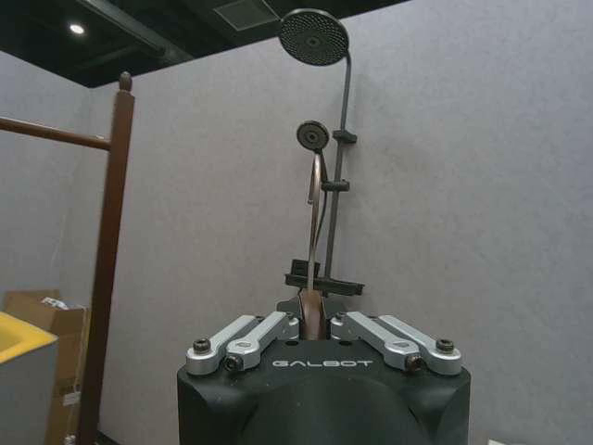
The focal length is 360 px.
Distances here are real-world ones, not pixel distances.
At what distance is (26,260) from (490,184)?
8.283 feet

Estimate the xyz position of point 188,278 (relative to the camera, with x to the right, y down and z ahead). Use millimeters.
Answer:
(-509, 268, 1788)

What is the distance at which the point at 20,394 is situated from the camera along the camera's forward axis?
1420mm

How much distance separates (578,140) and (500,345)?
0.62 meters

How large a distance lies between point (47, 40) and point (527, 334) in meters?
6.32

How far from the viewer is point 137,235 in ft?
6.72

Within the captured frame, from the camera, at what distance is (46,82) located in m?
2.28

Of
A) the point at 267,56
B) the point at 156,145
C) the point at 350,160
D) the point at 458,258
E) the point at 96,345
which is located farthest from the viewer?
the point at 156,145

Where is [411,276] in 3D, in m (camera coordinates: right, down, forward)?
(0.401, 0.176, 1.212)

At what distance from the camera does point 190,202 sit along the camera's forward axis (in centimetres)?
184.0

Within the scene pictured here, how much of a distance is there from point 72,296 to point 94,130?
1.09 meters

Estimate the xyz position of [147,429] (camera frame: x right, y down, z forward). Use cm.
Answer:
(-73.4, 104.8, 183.0)

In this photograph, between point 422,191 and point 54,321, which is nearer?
point 422,191

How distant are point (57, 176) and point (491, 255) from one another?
2.51 meters

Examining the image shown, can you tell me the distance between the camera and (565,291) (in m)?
0.98

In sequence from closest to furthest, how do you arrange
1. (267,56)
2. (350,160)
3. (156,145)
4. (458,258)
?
(458,258) < (350,160) < (267,56) < (156,145)

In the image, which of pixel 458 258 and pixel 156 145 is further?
pixel 156 145

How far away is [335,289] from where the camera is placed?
1222 millimetres

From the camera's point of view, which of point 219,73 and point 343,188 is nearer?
point 343,188

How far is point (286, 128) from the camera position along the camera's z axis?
1.56m

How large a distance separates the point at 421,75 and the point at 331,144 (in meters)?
0.40

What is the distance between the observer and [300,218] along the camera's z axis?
4.830 feet

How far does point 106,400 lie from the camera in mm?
2015
